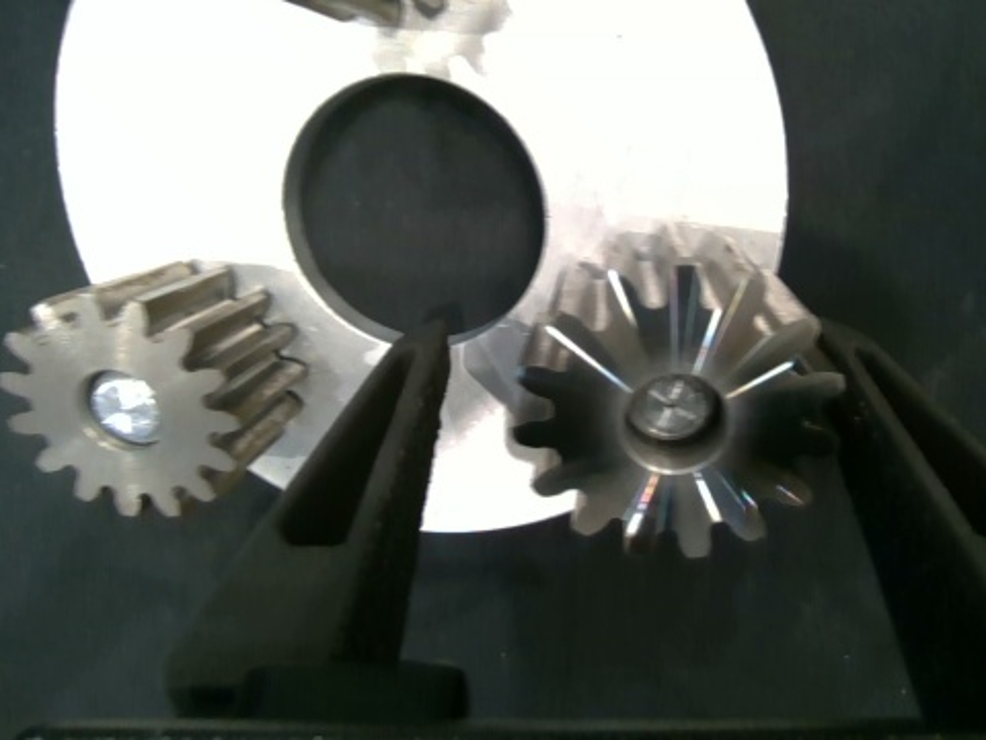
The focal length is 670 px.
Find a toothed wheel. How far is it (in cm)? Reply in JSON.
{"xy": [155, 387], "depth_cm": 11.0}
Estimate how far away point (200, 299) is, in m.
0.122
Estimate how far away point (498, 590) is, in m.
0.164
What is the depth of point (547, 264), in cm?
12.6
